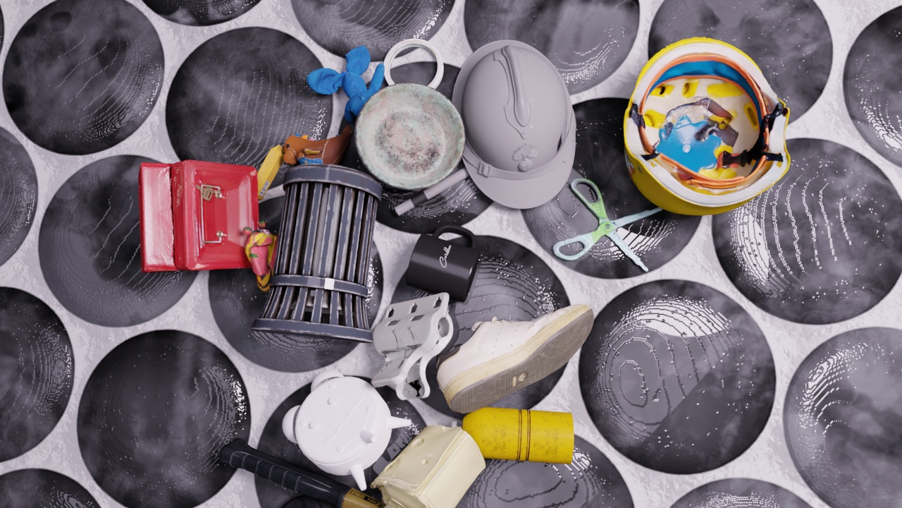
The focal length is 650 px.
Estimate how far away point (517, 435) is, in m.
0.86
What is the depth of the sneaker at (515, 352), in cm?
91.2
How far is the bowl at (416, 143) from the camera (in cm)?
93.4
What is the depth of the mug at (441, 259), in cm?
93.6
